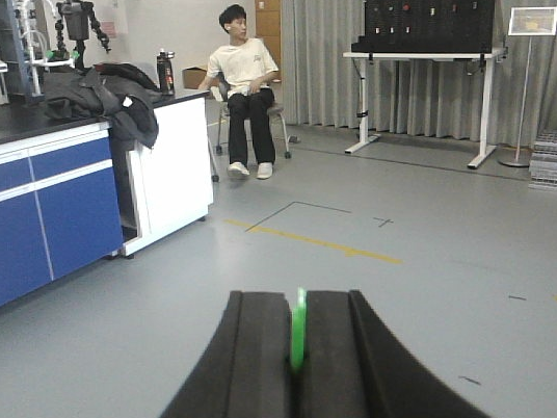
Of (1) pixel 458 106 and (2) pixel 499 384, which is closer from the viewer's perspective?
(2) pixel 499 384

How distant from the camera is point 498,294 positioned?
211.8cm

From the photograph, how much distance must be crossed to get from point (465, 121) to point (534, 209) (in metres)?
1.513

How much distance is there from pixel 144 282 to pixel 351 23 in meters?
3.262

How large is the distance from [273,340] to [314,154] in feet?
13.664

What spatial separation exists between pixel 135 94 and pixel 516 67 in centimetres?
300.7

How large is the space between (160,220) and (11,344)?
0.932m

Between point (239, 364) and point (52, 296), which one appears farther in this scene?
point (52, 296)

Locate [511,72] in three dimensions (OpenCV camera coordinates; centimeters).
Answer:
(183.1, -107.4, 396.8)

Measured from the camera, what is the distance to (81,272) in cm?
250.3

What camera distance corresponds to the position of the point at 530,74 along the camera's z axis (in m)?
3.881

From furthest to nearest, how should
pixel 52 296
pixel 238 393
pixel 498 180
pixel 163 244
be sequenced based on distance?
pixel 498 180, pixel 163 244, pixel 52 296, pixel 238 393

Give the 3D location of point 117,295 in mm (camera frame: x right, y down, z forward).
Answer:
(-694, 376, 2274)

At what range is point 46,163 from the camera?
2139 mm

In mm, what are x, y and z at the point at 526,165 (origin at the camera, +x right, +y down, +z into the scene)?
(1789, -312, 3664)

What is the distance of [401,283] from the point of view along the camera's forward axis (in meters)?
2.244

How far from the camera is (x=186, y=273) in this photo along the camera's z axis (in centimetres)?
243.1

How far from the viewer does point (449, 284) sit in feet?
7.267

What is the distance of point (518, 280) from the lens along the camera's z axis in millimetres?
2225

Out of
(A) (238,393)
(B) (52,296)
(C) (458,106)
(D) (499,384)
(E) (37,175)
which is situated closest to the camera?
(A) (238,393)

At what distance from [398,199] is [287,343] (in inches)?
125.29

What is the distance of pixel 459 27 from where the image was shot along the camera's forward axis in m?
3.476

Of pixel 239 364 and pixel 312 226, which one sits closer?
pixel 239 364
